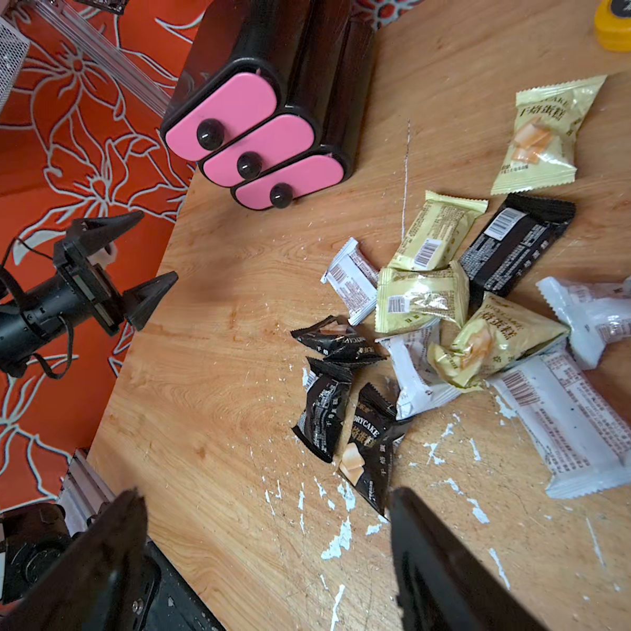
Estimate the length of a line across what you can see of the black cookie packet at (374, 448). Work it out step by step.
Physical span ≈ 3.7 cm
Edge pixels: (349, 441), (394, 454)
Apparent span = √((394 - 349)² + (454 - 441)²) = 47 px
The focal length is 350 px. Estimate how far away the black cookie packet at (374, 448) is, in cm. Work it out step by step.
Distance = focal length · physical span / apparent span = 350 · 3.7 / 47 = 27.6 cm
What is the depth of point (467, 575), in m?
0.065
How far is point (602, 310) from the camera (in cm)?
19.8
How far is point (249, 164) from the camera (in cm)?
43.3
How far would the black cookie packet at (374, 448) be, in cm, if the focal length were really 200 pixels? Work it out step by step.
Distance = focal length · physical span / apparent span = 200 · 3.7 / 47 = 15.7 cm
